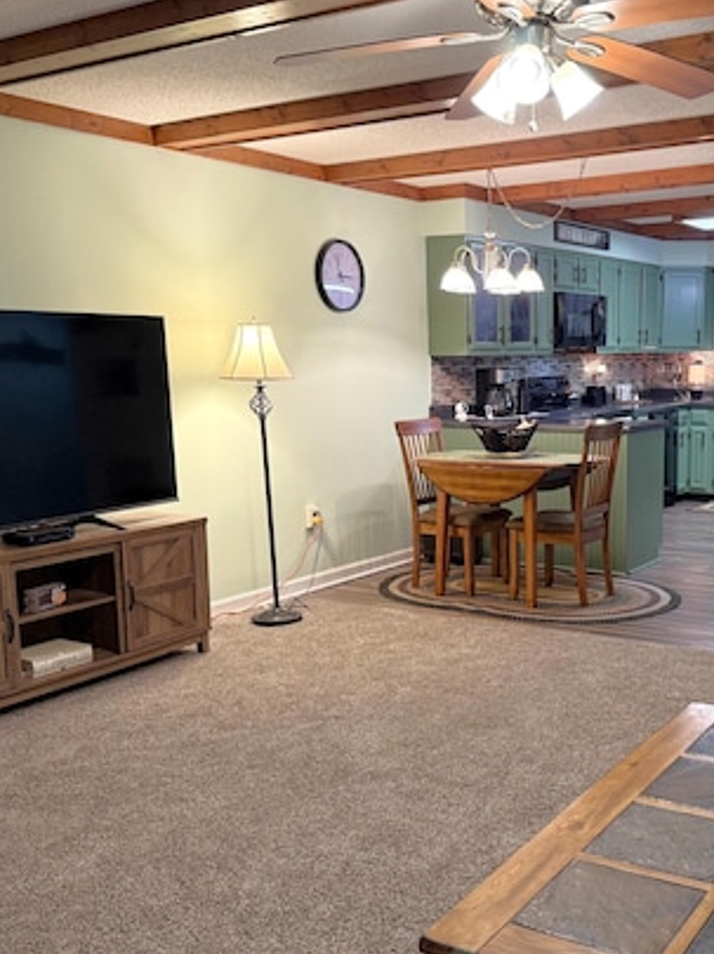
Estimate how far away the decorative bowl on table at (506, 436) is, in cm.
560.5
